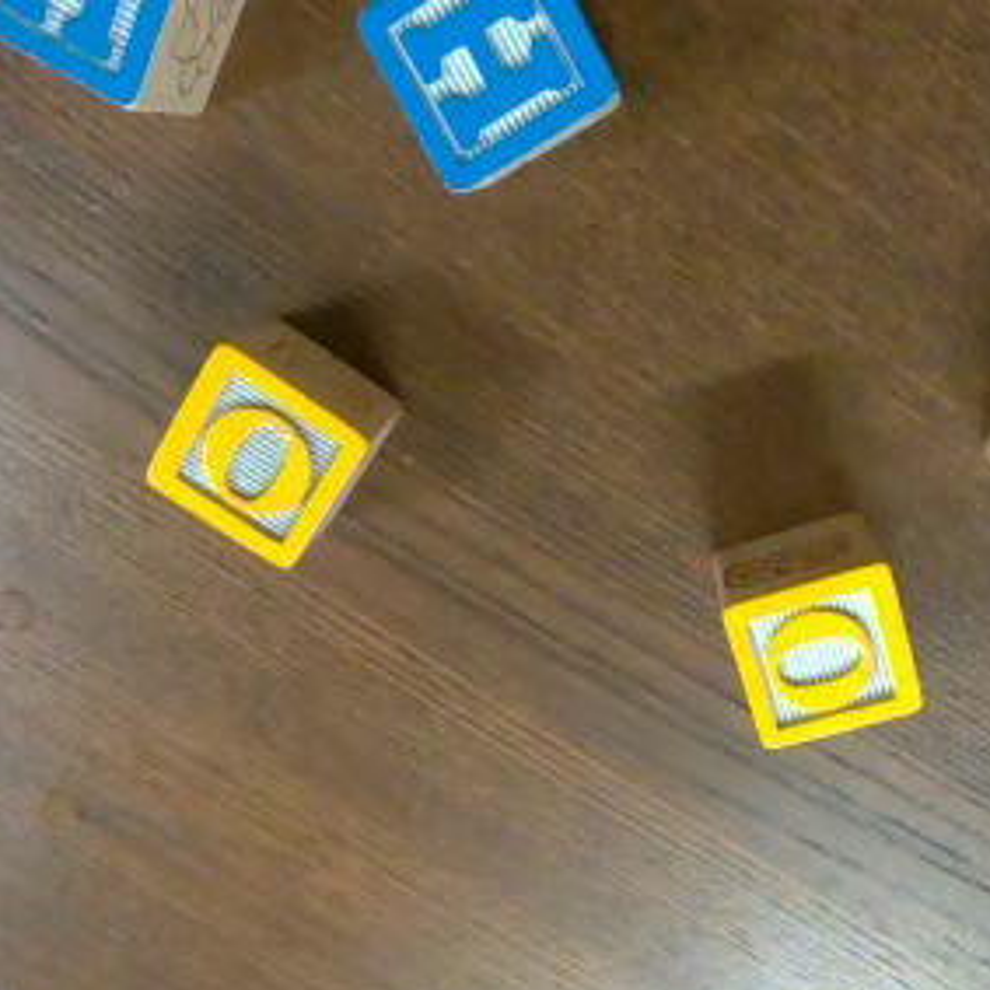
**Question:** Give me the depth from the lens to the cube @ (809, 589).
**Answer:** Approximately 20 centimetres.

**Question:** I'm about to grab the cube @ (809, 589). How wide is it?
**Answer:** 3 centimetres or so.

